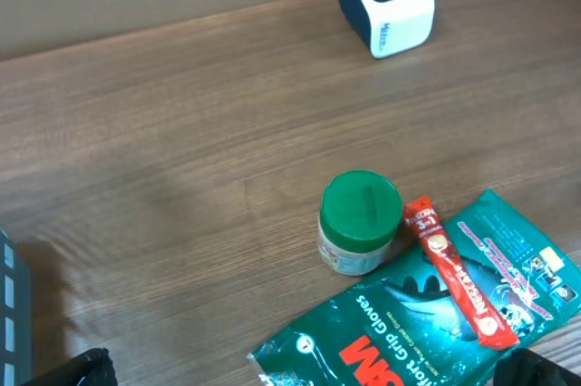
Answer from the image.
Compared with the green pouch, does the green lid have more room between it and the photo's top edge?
No.
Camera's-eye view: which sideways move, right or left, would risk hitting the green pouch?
Right.
